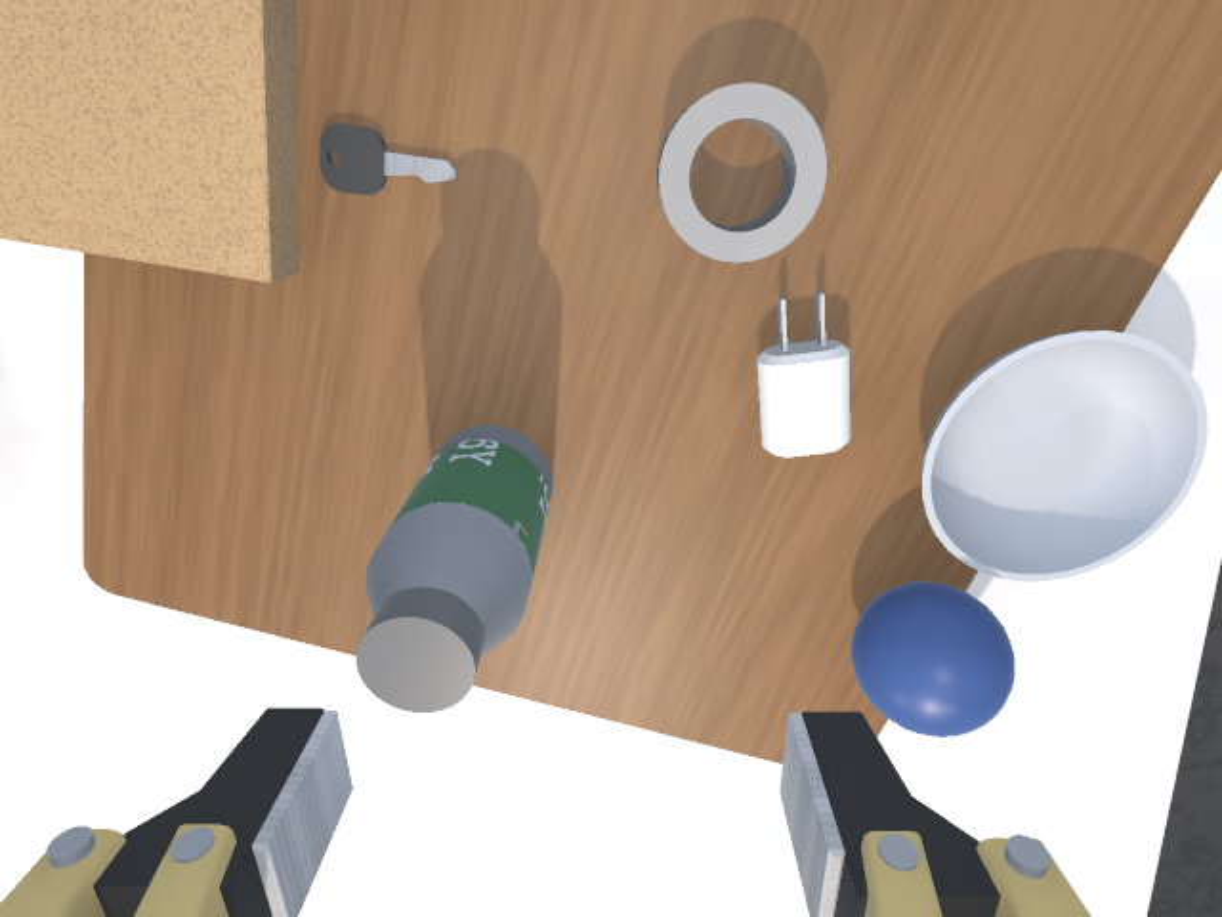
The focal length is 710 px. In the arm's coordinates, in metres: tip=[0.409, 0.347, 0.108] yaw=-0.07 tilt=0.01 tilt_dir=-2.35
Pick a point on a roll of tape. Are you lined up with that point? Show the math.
Roll of tape: at (793, 190)
Spot straight below the gripper: (601, 407)
Offset right in the picture ≈ 0.060 m
Offset up in the picture ≈ 0.076 m
Picture right, in the arm's axes = (cos(yaw), sin(yaw)) = (cos(-0.07), sin(-0.07)) = (0.998, -0.070)
Picture up, in the arm's axes = (-sin(yaw), cos(yaw)) = (0.070, 0.998)
Move = offset right × picture right + offset up × picture up = 0.060 × (0.998, -0.070) + 0.076 × (0.070, 0.998) = (0.065, 0.072) m
Goal = tip + move = (0.409, 0.347) + (0.065, 0.072) = (0.474, 0.419) m
Length of the move = √(0.065² + 0.072²) = 0.097 m
Lined up (within 0.02 m)? 0.097 ≥ 0.02, so no
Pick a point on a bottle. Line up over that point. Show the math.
Bottle: at (455, 568)
Spot straight below the gripper: (601, 407)
Offset right in the picture ≈ -0.036 m
Offset up in the picture ≈ -0.015 m
Picture right, in the arm's axes = (cos(yaw), sin(yaw)) = (cos(-0.07), sin(-0.07)) = (0.998, -0.070)
Picture up, in the arm's axes = (-sin(yaw), cos(yaw)) = (0.070, 0.998)
Move = offset right × picture right + offset up × picture up = -0.036 × (0.998, -0.070) + (-0.015) × (0.070, 0.998) = (-0.037, -0.012) m
Goal = tip + move = (0.409, 0.347) + (-0.037, -0.012) = (0.372, 0.335) m
Length of the move = √((-0.037)² + (-0.012)²) = 0.039 m
Lined up before moving (within 0.02 m)? 0.039 ≥ 0.02, so no
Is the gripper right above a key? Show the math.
Key: at (371, 161)
Spot straight below the gripper: (601, 407)
Offset right in the picture ≈ -0.073 m
Offset up in the picture ≈ 0.085 m
Picture right, in the arm's axes = (cos(yaw), sin(yaw)) = (cos(-0.07), sin(-0.07)) = (0.998, -0.070)
Picture up, in the arm's axes = (-sin(yaw), cos(yaw)) = (0.070, 0.998)
Move = offset right × picture right + offset up × picture up = -0.073 × (0.998, -0.070) + 0.085 × (0.070, 0.998) = (-0.067, 0.090) m
Goal = tip + move = (0.409, 0.347) + (-0.067, 0.090) = (0.342, 0.437) m
Length of the move = √((-0.067)² + 0.090²) = 0.112 m
Lined up (within 0.02 m)? 0.112 ≥ 0.02, so no
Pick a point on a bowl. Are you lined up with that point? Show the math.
Bowl: at (1064, 455)
Spot straight below the gripper: (601, 407)
Offset right in the picture ≈ 0.172 m
Offset up in the picture ≈ -0.017 m
Picture right, in the arm's axes = (cos(yaw), sin(yaw)) = (cos(-0.07), sin(-0.07)) = (0.998, -0.070)
Picture up, in the arm's axes = (-sin(yaw), cos(yaw)) = (0.070, 0.998)
Move = offset right × picture right + offset up × picture up = 0.172 × (0.998, -0.070) + (-0.017) × (0.070, 0.998) = (0.170, -0.029) m
Goal = tip + move = (0.409, 0.347) + (0.170, -0.029) = (0.579, 0.318) m
Length of the move = √(0.170² + (-0.029)²) = 0.172 m
Lined up (within 0.02 m)? 0.172 ≥ 0.02, so no
